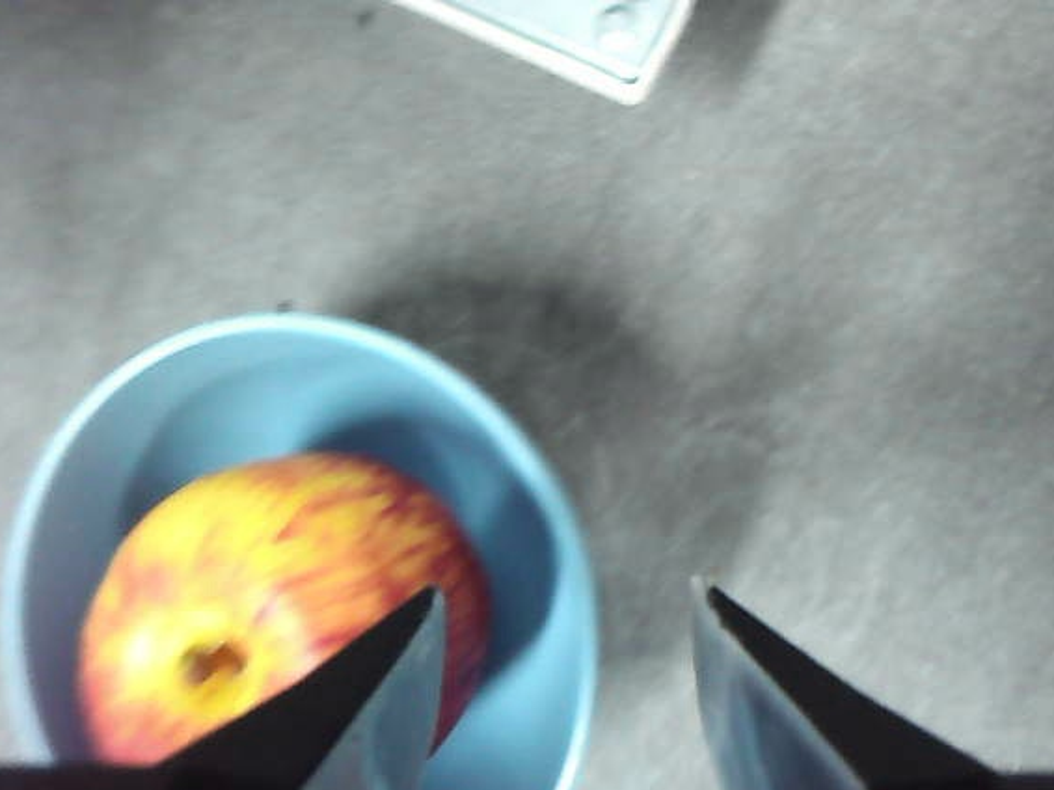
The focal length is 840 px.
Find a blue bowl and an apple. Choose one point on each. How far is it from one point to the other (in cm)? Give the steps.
Blue bowl: pixel (244, 390), depth ≈ 17.8 cm
Apple: pixel (269, 559), depth ≈ 14.4 cm
Difference across the image ≈ 3.6 cm
Depth difference = 17.8 - 14.4 = 3.4 cm
Distance = sqrt(difference across the image^2 + depth difference^2) = sqrt(3.6^2 + 3.4^2) = 5.0 cm
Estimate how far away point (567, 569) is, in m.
0.147
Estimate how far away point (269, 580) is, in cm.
14.4
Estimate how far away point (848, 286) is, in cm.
18.4
